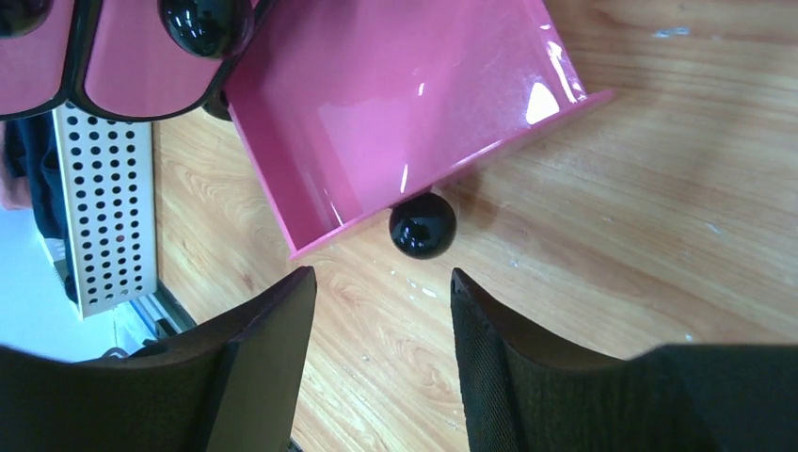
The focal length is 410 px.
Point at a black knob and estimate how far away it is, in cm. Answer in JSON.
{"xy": [422, 224], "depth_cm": 17.5}
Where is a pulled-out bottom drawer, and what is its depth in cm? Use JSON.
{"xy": [395, 104], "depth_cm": 19.9}
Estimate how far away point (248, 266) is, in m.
0.350
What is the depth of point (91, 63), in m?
0.154
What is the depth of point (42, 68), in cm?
14.8
